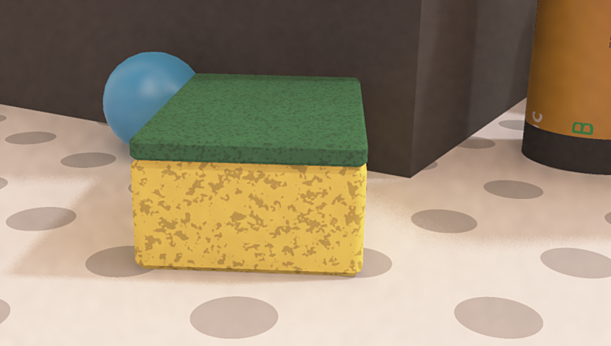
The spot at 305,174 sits 20.8 cm from the camera.
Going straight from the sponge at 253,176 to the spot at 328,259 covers 3.2 cm.
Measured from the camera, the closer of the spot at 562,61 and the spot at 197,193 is the spot at 197,193.
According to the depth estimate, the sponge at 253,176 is 20.9 cm from the camera.
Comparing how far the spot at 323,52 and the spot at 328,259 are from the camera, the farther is the spot at 323,52.
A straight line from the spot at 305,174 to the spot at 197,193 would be 3.0 cm long.
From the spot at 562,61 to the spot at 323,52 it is 9.6 cm.
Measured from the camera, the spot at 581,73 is 30.7 cm away.
